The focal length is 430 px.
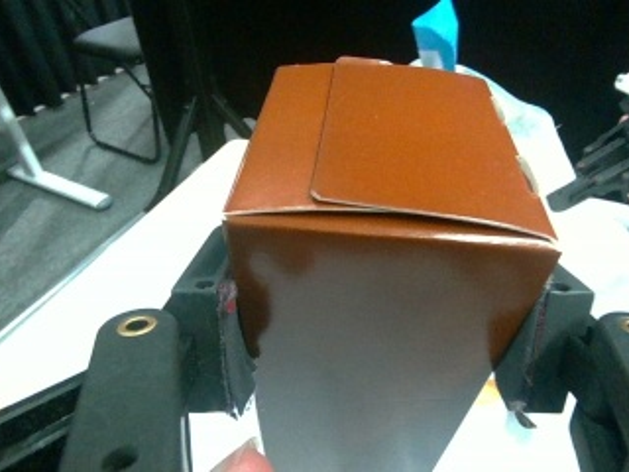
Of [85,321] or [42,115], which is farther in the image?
[42,115]

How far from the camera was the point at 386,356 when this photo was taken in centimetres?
8.6

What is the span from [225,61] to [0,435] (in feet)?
5.508

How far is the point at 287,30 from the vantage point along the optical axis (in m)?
1.415

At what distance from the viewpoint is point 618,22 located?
90.2 centimetres

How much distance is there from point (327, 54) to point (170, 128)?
625mm

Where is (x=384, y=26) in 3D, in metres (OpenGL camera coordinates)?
(0.204, 0.612, -1.239)

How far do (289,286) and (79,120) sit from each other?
2331 mm

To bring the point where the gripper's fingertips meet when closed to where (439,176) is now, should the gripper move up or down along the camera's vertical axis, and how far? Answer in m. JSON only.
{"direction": "up", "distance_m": 0.018}

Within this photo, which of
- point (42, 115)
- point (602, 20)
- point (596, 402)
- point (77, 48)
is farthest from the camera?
point (42, 115)

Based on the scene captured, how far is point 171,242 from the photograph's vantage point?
0.492 meters

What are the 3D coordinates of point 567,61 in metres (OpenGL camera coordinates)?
(0.595, 0.410, -0.987)

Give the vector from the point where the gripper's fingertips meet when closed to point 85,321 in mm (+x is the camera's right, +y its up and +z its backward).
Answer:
(-244, -79, -321)

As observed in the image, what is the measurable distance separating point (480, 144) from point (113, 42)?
5.687ft

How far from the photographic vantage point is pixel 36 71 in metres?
2.005

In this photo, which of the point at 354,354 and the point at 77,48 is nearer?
the point at 354,354

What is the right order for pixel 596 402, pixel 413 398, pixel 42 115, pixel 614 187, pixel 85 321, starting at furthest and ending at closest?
pixel 42 115 → pixel 85 321 → pixel 614 187 → pixel 413 398 → pixel 596 402

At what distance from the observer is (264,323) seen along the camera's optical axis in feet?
0.275

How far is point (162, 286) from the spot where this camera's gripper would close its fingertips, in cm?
37.3

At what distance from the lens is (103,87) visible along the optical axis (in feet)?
7.622

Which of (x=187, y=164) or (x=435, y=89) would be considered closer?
(x=435, y=89)

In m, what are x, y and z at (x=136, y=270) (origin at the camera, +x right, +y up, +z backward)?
(-0.202, -0.039, -0.487)

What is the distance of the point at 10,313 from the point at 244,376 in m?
1.411

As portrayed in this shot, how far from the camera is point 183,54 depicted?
1.421 m

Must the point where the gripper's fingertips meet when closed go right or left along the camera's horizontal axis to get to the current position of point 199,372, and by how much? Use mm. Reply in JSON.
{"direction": "left", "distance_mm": 33}

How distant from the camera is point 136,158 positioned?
5.822ft

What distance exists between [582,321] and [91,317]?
459mm
